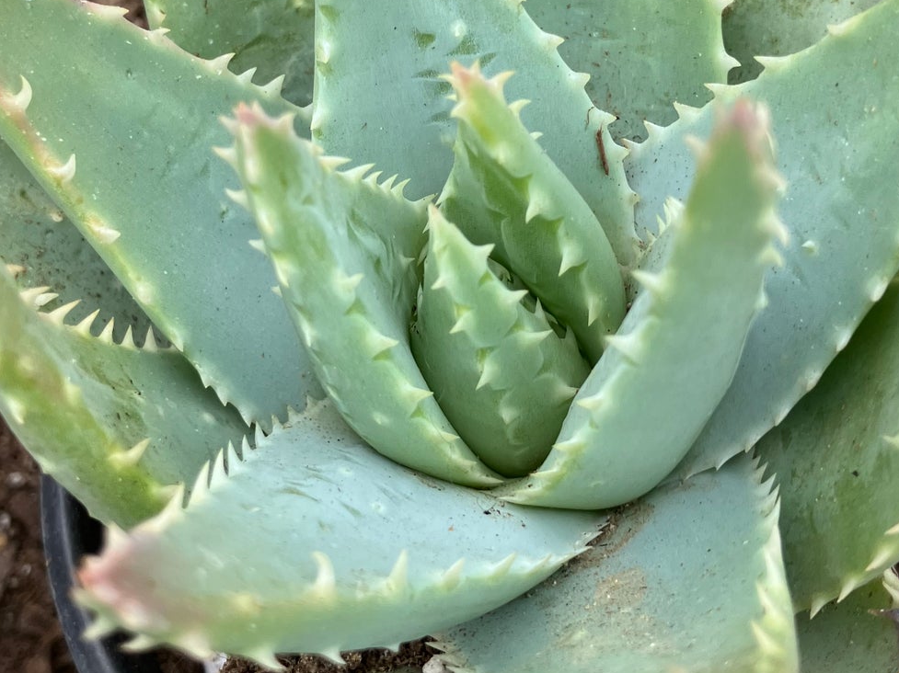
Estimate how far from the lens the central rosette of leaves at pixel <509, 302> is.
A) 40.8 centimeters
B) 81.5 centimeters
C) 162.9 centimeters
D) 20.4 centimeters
D
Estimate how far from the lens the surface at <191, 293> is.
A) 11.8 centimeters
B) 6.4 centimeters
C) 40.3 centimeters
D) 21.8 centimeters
D
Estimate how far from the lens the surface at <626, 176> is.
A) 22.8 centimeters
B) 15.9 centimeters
A
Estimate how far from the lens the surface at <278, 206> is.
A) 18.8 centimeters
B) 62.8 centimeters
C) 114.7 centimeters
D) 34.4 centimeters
A
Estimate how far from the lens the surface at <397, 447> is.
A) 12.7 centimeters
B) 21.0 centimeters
B
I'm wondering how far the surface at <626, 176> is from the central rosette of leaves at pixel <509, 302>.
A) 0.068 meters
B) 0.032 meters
B
